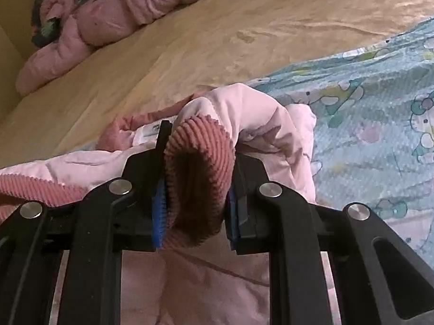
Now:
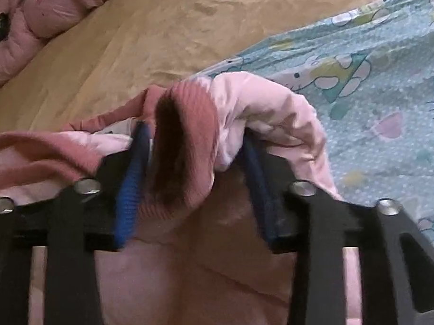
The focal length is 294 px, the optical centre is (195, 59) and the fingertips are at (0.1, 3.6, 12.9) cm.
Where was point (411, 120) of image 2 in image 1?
[388, 131]
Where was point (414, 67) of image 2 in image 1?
[397, 93]
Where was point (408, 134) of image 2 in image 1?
[383, 140]
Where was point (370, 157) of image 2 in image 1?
[352, 154]
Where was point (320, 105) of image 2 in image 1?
[323, 116]
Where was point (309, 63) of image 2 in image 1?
[318, 85]
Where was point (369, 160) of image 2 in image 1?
[351, 156]
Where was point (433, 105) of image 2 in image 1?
[407, 122]
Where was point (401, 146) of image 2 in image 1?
[376, 148]
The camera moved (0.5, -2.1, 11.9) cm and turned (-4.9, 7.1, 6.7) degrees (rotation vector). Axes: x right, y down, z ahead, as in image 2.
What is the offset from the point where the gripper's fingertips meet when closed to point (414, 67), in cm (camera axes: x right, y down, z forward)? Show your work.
Match in image 1: (397, 93)
Lens distortion: large, but it has little effect on this depth
With the camera's turn undone = (397, 93) rotated by (4.9, -7.1, -6.7) degrees = (348, 46)
Parallax in x = 348 - 414 = -66 px
Pixels from centre = 348 - 195 = 153 px
Depth = (focal length × move right - pixels from centre × move ahead) / parallax = (294 × 0.5 - 153 × 11.9) / (-66) = (147 - 1820.7) / (-66) = -1673.7 / (-66) = 25.4 cm
Right of the camera ≈ 23.8 cm
Down from the camera ≈ 0.9 cm
From the fingertips = (right, down, depth) - fingertips = (23.8, 0.9, 25.4) - (0.1, 3.6, 12.9) = (23.7, -2.7, 12.5) cm
If I closed now, would that point be between the fingertips? no
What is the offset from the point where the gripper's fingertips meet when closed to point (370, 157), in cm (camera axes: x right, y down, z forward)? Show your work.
Match in image 1: (352, 154)
Lens distortion: large, but it has little effect on this depth
With the camera's turn undone = (352, 154) rotated by (4.9, -7.1, -6.7) degrees = (313, 107)
Parallax in x = 313 - 370 = -57 px
Pixels from centre = 313 - 195 = 118 px
Depth = (focal length × move right - pixels from centre × move ahead) / parallax = (294 × 0.5 - 118 × 11.9) / (-57) = (147 - 1404.2) / (-57) = -1257.2 / (-57) = 22.1 cm
Right of the camera ≈ 15.9 cm
Down from the camera ≈ 9.0 cm
From the fingertips = (right, down, depth) - fingertips = (15.9, 9.0, 22.1) - (0.1, 3.6, 12.9) = (15.8, 5.4, 9.2) cm
If I closed now, would that point be between the fingertips? no
